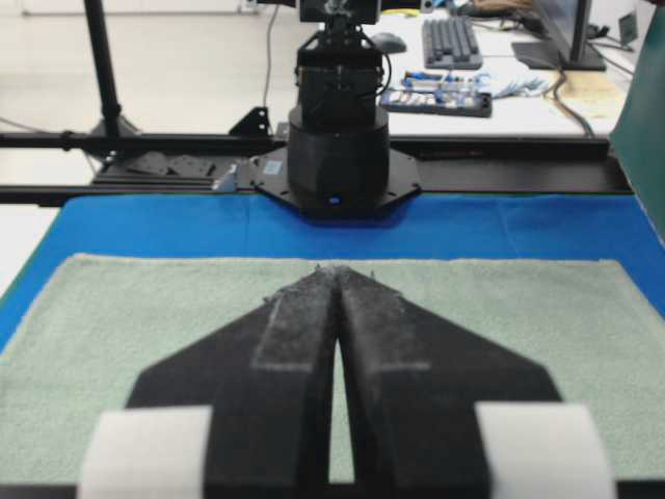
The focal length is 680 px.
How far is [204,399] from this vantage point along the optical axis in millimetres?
81

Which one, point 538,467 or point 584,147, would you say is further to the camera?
point 584,147

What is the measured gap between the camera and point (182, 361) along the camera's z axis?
9.2cm

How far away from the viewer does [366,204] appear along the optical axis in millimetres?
709

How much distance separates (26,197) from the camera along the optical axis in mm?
797

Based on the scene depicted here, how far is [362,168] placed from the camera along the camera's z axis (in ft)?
2.298

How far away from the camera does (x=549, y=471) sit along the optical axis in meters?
0.079

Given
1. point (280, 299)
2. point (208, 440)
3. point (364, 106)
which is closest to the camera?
point (208, 440)

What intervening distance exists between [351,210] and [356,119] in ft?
0.310

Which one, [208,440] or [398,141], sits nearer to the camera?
[208,440]

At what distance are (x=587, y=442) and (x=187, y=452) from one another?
1.83 inches

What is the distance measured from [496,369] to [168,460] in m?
0.044

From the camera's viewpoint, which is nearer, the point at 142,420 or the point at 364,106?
the point at 142,420

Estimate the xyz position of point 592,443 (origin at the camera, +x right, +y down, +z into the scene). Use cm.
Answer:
(3.1, 2.2, 7.9)

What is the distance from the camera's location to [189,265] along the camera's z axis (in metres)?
0.645

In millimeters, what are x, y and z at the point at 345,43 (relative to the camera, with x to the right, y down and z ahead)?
(16, -204, 637)

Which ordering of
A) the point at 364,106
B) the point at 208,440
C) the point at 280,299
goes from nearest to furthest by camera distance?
the point at 208,440, the point at 280,299, the point at 364,106

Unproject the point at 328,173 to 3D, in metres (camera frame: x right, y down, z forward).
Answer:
(0.000, -0.089, 0.699)

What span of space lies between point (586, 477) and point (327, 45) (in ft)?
1.984

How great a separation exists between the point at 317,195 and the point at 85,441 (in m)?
0.648

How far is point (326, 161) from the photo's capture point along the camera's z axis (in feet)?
2.269

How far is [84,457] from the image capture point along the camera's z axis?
77mm
